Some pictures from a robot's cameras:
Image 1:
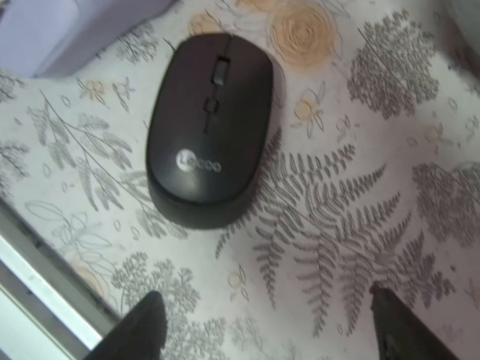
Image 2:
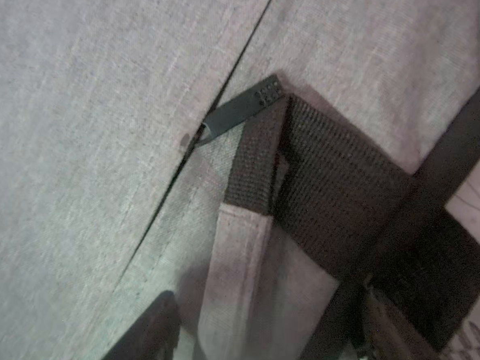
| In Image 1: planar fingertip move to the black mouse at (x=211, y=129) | left by 28 millimeters, then up by 39 millimeters |
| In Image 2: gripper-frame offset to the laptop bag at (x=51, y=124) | left by 88 millimeters, then up by 49 millimeters, then forward by 40 millimeters |
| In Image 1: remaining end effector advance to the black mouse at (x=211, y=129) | 61 millimeters |
